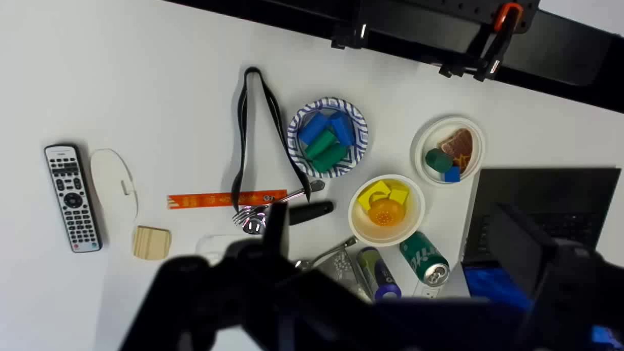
Looking at this photo, what's the depth of pixel [571, 178]? Use meters. Digits only.
0.818
Measured from the camera, is pixel [536, 139] farther than pixel [187, 36]? Reply YES or NO.
YES.
Estimate how far from the lens pixel [599, 230] is. Use meters. Digits only.
0.879
distance pixel [368, 182] and pixel [187, 36]
Use meters. Digits only.
0.405
